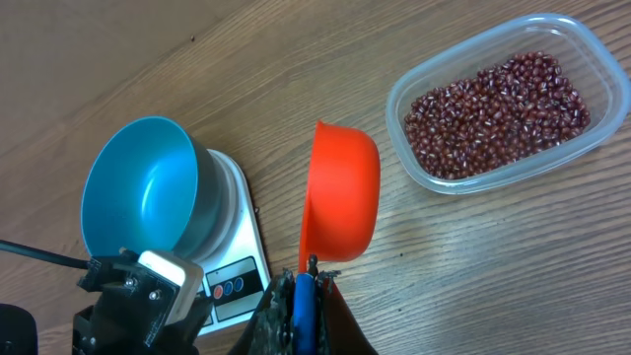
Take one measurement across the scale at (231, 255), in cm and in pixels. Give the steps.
Physical size ≈ 20.3 cm
Edges: (220, 152), (236, 324)
Size in the image = √((236 − 220)² + (324 − 152)²) = 173 px
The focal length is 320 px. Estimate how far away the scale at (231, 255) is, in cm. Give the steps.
Depth = focal length × physical size ÷ size in the image = 320 × 20.3 ÷ 173 = 37.5 cm
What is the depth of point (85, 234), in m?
0.348
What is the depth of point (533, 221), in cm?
28.0
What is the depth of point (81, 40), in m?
0.476
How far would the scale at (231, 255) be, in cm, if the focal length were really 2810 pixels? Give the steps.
Depth = focal length × physical size ÷ size in the image = 2810 × 20.3 ÷ 173 = 329.7 cm
